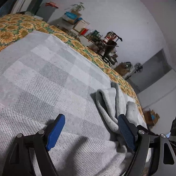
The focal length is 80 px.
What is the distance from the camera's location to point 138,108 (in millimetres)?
511

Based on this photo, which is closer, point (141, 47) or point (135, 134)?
point (135, 134)

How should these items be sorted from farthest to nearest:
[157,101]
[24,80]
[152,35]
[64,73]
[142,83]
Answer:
[142,83] → [157,101] → [152,35] → [64,73] → [24,80]

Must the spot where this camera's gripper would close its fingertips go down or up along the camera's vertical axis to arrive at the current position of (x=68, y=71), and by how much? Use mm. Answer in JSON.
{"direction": "up", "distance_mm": 84}

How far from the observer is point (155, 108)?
2.342m

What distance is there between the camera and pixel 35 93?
126 millimetres

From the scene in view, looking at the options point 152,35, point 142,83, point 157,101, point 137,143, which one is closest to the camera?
point 137,143

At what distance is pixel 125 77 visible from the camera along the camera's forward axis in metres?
2.988

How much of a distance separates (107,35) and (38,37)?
1.937 m

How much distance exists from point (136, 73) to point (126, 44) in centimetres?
130.7

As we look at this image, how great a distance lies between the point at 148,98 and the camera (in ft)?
8.981

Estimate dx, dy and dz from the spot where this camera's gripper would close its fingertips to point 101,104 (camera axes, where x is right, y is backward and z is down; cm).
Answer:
(3.0, -8.7, 0.1)

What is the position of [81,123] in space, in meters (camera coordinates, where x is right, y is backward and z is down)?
(-0.013, -0.156, 0.071)

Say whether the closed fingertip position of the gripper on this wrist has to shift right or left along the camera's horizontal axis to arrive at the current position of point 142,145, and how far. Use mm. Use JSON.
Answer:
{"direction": "right", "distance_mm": 41}

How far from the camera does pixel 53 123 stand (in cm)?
8.9

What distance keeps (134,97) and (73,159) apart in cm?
62.0

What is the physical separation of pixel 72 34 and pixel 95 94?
1.930 m

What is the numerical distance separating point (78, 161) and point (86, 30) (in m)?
2.309

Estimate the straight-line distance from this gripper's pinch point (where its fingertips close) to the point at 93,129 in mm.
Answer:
61

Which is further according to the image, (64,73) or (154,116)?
(154,116)

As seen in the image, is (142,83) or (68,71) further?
(142,83)

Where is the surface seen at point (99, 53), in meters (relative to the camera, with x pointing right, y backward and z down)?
(0.295, -1.992, -0.901)

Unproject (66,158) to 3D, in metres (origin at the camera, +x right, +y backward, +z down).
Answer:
(-0.036, -0.092, 0.110)

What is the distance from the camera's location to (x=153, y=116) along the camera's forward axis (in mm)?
2179

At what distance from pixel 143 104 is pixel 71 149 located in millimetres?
3633

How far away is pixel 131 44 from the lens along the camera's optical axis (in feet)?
7.067

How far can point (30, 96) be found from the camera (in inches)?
4.64
